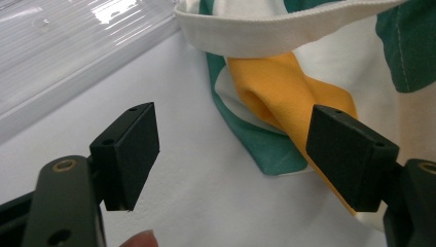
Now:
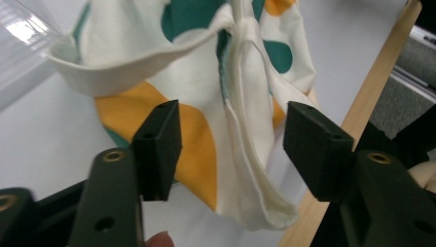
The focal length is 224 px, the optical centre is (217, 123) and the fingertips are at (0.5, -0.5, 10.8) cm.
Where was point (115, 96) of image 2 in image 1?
[263, 59]
